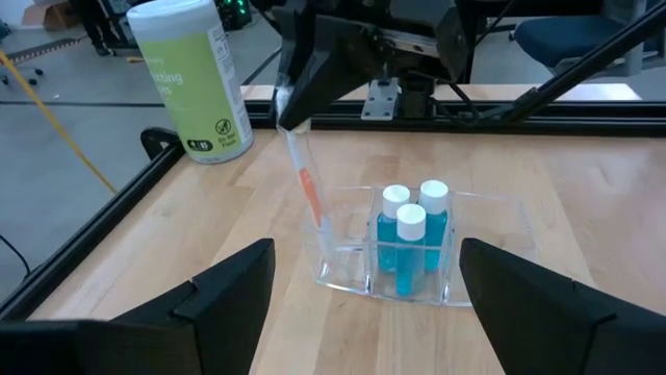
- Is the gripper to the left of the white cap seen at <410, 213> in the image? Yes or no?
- yes
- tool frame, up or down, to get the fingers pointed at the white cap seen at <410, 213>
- Move the gripper down.
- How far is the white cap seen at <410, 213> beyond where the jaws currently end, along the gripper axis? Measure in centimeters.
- The white cap seen at <410, 213>: 14.0 cm.
